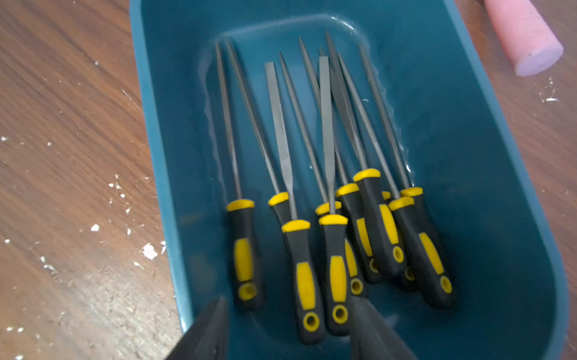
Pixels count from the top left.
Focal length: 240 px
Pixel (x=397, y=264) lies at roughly 15 cm from the camera.
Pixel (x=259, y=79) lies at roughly 19 cm from the camera.
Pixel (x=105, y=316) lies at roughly 15 cm from the camera.
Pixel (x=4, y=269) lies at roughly 14 cm from the camera.
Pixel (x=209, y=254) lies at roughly 13 cm from the camera.
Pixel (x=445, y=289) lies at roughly 14 cm from the camera.
